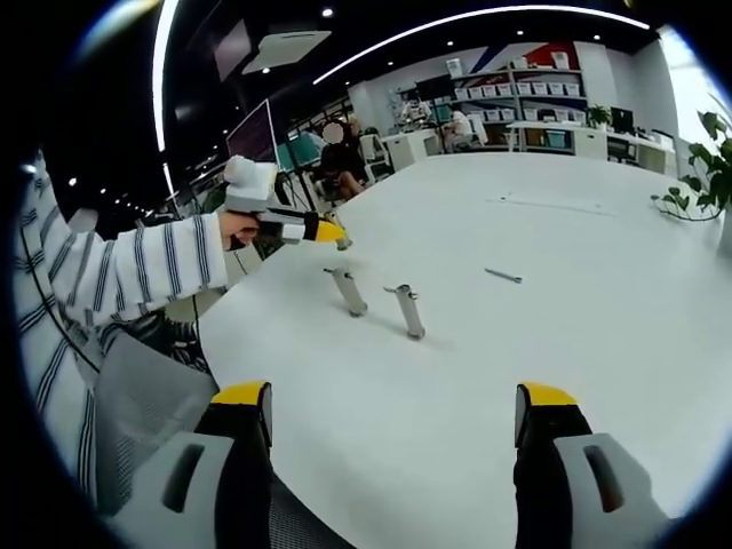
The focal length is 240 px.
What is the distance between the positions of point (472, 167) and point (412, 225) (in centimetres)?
45.2

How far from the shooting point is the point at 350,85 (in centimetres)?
464.1

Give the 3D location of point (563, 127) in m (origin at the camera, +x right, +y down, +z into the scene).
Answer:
(2.043, -1.703, 1.719)

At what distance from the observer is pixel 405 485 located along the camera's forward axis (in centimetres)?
13.0

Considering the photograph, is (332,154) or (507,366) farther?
(332,154)

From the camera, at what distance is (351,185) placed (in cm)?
208.6

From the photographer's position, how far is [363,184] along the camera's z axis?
232.7cm

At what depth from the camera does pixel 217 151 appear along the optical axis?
392.7cm

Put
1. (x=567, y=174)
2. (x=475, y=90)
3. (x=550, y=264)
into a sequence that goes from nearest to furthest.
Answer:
(x=550, y=264)
(x=567, y=174)
(x=475, y=90)

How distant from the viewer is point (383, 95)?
4.83 m

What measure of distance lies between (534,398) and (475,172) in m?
0.74

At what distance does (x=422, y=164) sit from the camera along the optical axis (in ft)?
3.11

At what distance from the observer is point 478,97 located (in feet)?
12.34

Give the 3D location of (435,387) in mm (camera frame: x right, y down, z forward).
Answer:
(48, 95, 195)

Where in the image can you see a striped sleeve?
(138, 276)

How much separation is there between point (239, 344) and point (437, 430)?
0.31m

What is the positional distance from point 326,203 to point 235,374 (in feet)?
7.87

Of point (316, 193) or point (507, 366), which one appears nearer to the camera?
point (507, 366)
